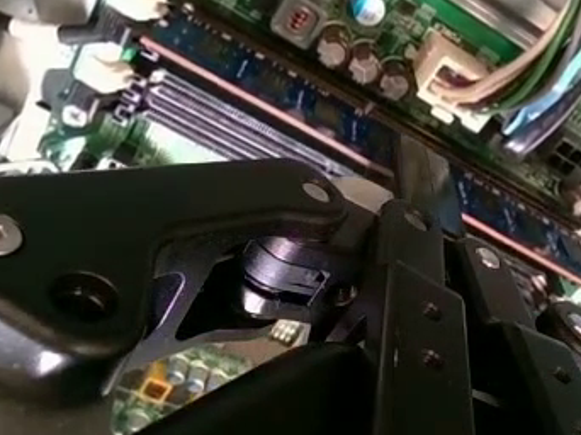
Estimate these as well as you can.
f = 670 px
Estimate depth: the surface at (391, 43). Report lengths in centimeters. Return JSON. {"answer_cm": 17.4}
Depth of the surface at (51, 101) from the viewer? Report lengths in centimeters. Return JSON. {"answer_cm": 19.6}
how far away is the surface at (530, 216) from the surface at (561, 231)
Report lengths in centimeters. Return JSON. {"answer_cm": 1.2}
